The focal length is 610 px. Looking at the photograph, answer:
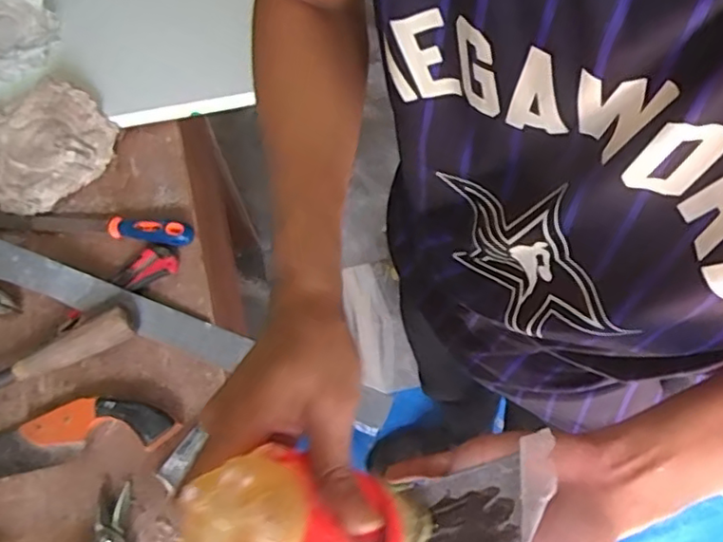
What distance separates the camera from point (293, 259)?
368mm

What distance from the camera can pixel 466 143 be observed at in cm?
35.1

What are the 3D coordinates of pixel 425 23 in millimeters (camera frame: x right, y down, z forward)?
(31, -119, 298)

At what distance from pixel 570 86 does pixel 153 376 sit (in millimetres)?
576

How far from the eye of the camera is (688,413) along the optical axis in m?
0.352

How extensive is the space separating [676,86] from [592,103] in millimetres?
35

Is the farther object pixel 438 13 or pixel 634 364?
pixel 634 364

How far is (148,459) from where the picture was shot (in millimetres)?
642

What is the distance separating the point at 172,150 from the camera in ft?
2.718

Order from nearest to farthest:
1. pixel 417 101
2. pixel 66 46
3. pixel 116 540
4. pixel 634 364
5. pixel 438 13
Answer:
1. pixel 438 13
2. pixel 417 101
3. pixel 634 364
4. pixel 116 540
5. pixel 66 46

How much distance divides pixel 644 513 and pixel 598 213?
0.181m

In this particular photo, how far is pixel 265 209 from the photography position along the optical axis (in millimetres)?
1633

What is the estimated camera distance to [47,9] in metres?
0.900

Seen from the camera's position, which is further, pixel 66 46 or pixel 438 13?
pixel 66 46

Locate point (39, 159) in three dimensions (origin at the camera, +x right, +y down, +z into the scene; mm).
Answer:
(-404, -138, 797)

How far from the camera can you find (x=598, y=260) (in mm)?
338

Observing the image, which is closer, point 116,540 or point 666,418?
point 666,418

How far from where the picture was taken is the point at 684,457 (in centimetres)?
34.0

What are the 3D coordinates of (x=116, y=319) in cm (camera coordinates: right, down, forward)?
(-26.7, 5.4, 68.0)

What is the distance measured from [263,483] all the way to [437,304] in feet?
1.063

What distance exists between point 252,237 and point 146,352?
831 millimetres

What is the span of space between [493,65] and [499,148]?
0.224 ft

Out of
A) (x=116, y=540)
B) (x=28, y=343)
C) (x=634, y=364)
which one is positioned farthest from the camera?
(x=28, y=343)
